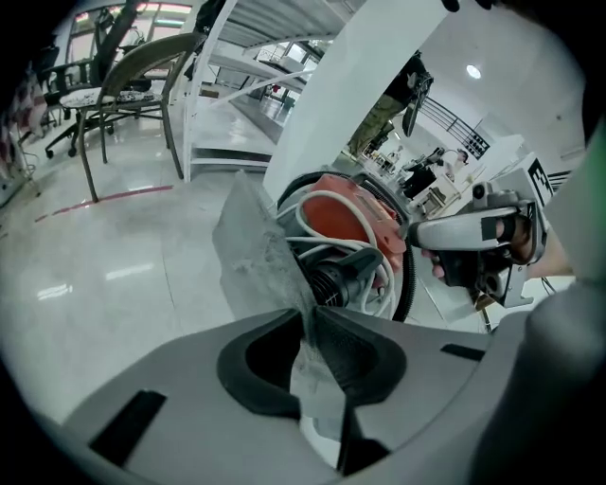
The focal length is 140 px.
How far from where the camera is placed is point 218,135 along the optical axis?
0.63 meters

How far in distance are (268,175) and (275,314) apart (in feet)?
2.78

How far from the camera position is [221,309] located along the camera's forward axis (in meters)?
0.37

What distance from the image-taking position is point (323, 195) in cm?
17.2

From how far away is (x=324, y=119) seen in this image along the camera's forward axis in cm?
49.3

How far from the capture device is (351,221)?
171mm

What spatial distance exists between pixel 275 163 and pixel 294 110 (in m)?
0.29

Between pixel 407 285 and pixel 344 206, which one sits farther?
pixel 407 285

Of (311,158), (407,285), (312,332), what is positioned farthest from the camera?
(311,158)

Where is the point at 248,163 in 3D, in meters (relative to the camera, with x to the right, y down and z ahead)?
(-0.330, -0.448, 0.736)

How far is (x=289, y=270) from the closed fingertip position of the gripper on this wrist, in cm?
3.6

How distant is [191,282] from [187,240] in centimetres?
16.7

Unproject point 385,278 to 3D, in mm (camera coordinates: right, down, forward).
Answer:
(100, 48, 161)

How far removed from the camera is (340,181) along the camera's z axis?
220 mm

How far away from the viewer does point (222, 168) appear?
750 millimetres

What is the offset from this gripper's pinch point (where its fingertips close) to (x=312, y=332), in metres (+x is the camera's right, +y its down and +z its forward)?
(-0.002, 0.015, -0.014)

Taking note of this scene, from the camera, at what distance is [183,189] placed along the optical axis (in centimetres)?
53.5

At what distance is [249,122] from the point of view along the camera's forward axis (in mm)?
1011

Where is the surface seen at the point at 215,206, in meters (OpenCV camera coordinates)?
(-0.413, -0.154, 0.582)

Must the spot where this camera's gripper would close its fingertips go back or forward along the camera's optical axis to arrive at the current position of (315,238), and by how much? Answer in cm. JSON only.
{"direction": "forward", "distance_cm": 6.2}

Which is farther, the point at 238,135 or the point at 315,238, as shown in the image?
the point at 238,135

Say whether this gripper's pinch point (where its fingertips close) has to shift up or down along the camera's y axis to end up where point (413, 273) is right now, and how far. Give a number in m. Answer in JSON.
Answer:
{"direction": "down", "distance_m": 0.033}

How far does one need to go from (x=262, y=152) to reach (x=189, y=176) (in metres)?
0.43

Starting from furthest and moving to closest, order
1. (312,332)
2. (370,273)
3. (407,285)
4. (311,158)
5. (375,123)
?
1. (375,123)
2. (311,158)
3. (407,285)
4. (370,273)
5. (312,332)

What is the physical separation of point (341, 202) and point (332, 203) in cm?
2.1

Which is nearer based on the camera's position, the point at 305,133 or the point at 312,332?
the point at 312,332
